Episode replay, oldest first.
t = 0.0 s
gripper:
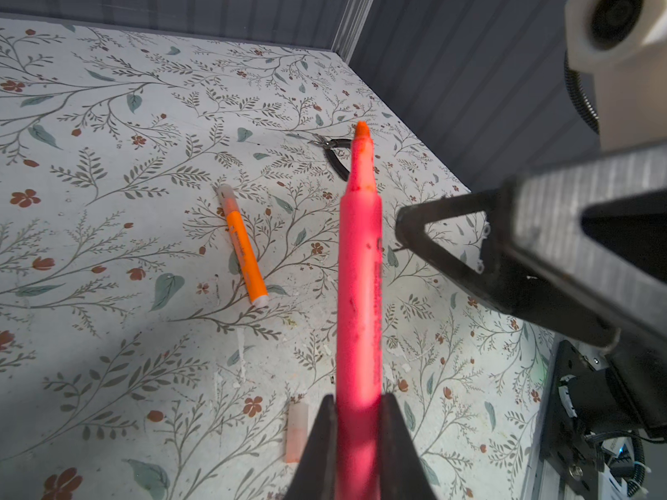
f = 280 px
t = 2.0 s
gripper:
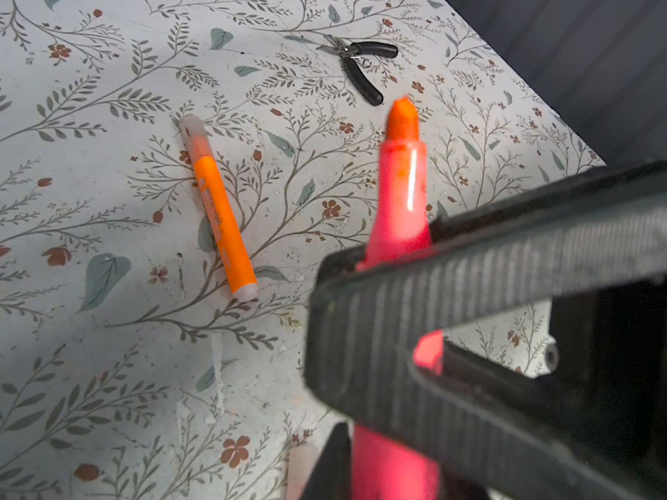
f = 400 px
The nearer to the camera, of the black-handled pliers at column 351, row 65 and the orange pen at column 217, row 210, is the orange pen.
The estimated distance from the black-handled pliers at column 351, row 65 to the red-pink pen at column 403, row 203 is 14.5 in.
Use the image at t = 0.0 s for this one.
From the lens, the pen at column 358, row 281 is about 3.5 in away.
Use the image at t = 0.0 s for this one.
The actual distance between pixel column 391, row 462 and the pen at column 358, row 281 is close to 1.8 in.
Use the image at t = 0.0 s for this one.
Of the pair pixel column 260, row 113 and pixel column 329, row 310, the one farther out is pixel column 260, row 113.
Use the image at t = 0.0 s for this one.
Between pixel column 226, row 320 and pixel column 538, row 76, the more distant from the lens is pixel column 538, row 76.
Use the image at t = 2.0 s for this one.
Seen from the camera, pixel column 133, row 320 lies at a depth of 9.4 in.
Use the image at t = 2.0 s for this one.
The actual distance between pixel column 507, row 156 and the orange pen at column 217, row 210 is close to 12.9 in.
